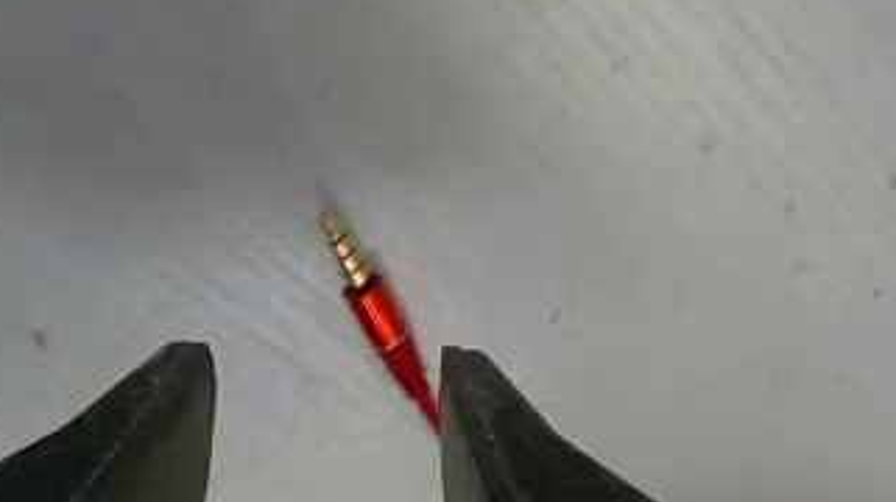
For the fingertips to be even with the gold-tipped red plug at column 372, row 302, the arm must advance 2.9 centimetres.
